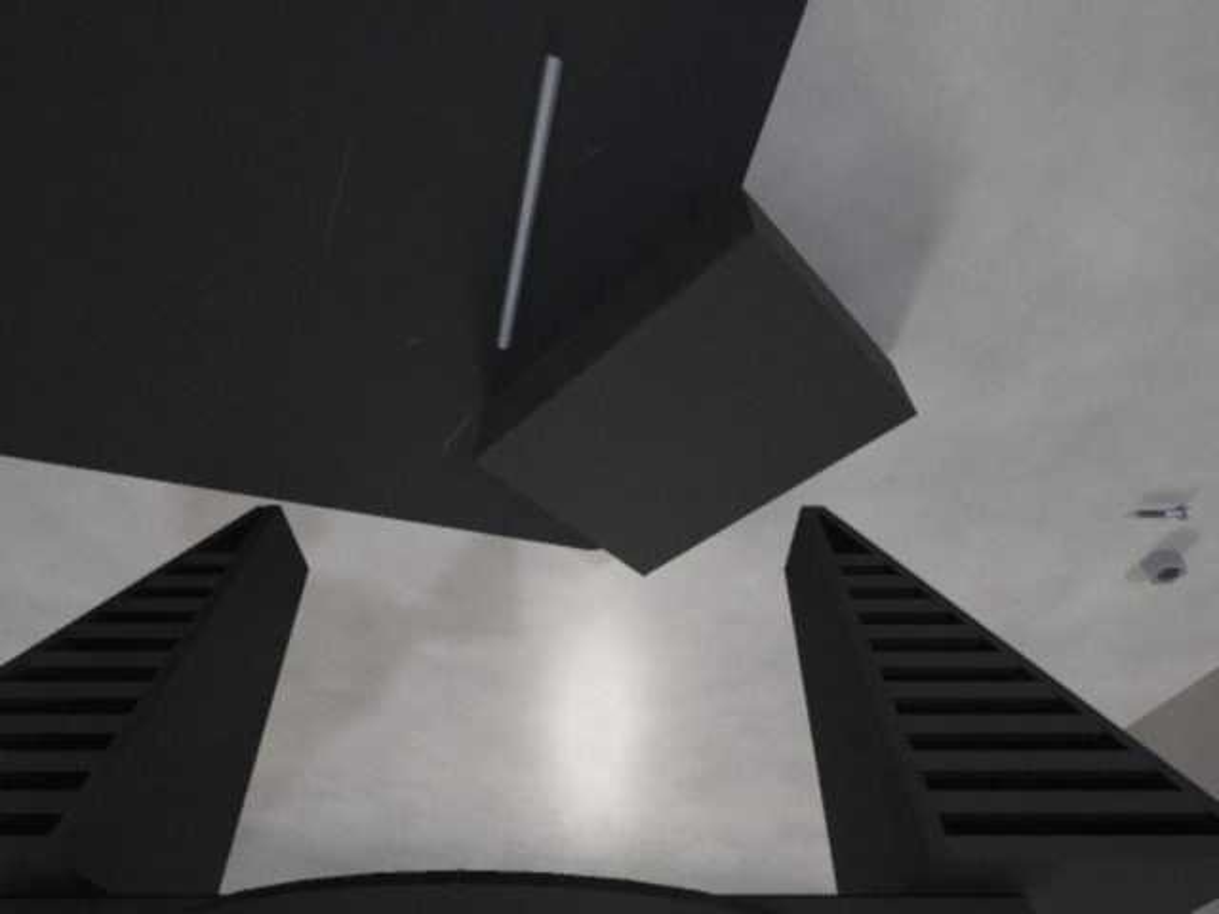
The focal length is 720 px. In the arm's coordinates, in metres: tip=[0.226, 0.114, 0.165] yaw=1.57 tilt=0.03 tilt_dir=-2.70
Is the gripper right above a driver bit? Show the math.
Driver bit: at (528, 195)
Going straight down, the gripper lands at: (576, 234)
Error right in the picture ~ -0.012 m
Error up in the picture ~ 0.012 m
Picture right, in the arm's axes = (cos(yaw), sin(yaw)) = (cos(1.57), sin(1.57)) = (0.001, 1.000)
Picture up, in the arm's axes = (-sin(yaw), cos(yaw)) = (-1.000, 0.001)
Move = error right * picture right + error up * picture up = -0.012 * (0.001, 1.000) + 0.012 * (-1.000, 0.001) = (-0.012, -0.012) m
New position = tip + move = (0.226, 0.114) + (-0.012, -0.012) = (0.214, 0.102) m
Distance to move = sqrt((-0.012)**2 + (-0.012)**2) = 0.017 m
Lined up (within 0.02 m)? 0.017 < 0.02, so yes
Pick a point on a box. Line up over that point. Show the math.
Box: at (694, 395)
Going straight down, the gripper lands at: (576, 234)
Error right in the picture ~ 0.033 m
Error up in the picture ~ -0.034 m
Picture right, in the arm's axes = (cos(yaw), sin(yaw)) = (cos(1.57), sin(1.57)) = (0.001, 1.000)
Picture up, in the arm's axes = (-sin(yaw), cos(yaw)) = (-1.000, 0.001)
Move = error right * picture right + error up * picture up = 0.033 * (0.001, 1.000) + (-0.034) * (-1.000, 0.001) = (0.034, 0.033) m
New position = tip + move = (0.226, 0.114) + (0.034, 0.033) = (0.260, 0.147) m
Distance to move = sqrt(0.034**2 + 0.033**2) = 0.047 m
Lined up already (within 0.02 m)? 0.047 >= 0.02, so no
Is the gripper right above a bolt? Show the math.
Bolt: at (1176, 513)
Going straight down, the gripper lands at: (576, 234)
Error right in the picture ~ 0.219 m
Error up in the picture ~ -0.105 m
Picture right, in the arm's axes = (cos(yaw), sin(yaw)) = (cos(1.57), sin(1.57)) = (0.001, 1.000)
Picture up, in the arm's axes = (-sin(yaw), cos(yaw)) = (-1.000, 0.001)
Move = error right * picture right + error up * picture up = 0.219 * (0.001, 1.000) + (-0.105) * (-1.000, 0.001) = (0.105, 0.219) m
New position = tip + move = (0.226, 0.114) + (0.105, 0.219) = (0.331, 0.333) m
Distance to move = sqrt(0.105**2 + 0.219**2) = 0.243 m
Lined up (within 0.02 m)? 0.243 >= 0.02, so no
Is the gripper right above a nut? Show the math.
Nut: at (1164, 566)
Going straight down, the gripper lands at: (576, 234)
Error right in the picture ~ 0.227 m
Error up in the picture ~ -0.132 m
Picture right, in the arm's axes = (cos(yaw), sin(yaw)) = (cos(1.57), sin(1.57)) = (0.001, 1.000)
Picture up, in the arm's axes = (-sin(yaw), cos(yaw)) = (-1.000, 0.001)
Move = error right * picture right + error up * picture up = 0.227 * (0.001, 1.000) + (-0.132) * (-1.000, 0.001) = (0.132, 0.227) m
New position = tip + move = (0.226, 0.114) + (0.132, 0.227) = (0.358, 0.341) m
Distance to move = sqrt(0.132**2 + 0.227**2) = 0.263 m
Lined up (within 0.02 m)? 0.263 >= 0.02, so no
